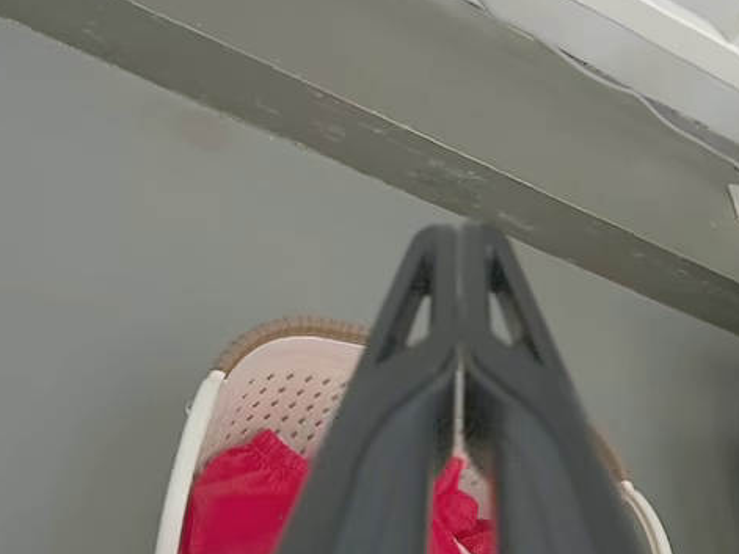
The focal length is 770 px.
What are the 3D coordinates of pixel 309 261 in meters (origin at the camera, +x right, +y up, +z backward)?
(-0.052, 0.015, -0.685)

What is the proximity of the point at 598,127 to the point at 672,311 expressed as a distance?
236 millimetres

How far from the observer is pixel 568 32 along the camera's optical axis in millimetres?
986

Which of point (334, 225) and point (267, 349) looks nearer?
point (267, 349)

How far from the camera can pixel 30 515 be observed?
47.9 centimetres

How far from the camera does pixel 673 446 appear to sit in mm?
731

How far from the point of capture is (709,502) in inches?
27.81

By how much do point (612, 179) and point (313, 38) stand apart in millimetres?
370

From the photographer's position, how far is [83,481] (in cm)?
50.2

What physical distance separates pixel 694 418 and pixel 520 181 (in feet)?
0.980

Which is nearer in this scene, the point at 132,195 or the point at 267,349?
the point at 267,349

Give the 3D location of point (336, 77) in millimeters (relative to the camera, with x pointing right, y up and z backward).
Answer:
(-33, 197, -743)

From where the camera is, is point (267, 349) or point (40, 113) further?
point (40, 113)

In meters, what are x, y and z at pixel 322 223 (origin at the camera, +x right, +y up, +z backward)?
(-0.044, 0.051, -0.718)

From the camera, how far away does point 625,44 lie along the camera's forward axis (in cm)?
99.1

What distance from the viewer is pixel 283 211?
70.7cm

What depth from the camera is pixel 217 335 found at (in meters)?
0.603

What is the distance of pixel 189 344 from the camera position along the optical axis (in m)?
0.588

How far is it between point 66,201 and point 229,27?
228 millimetres

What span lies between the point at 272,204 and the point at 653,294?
0.446 metres

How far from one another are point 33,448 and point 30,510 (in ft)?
0.128
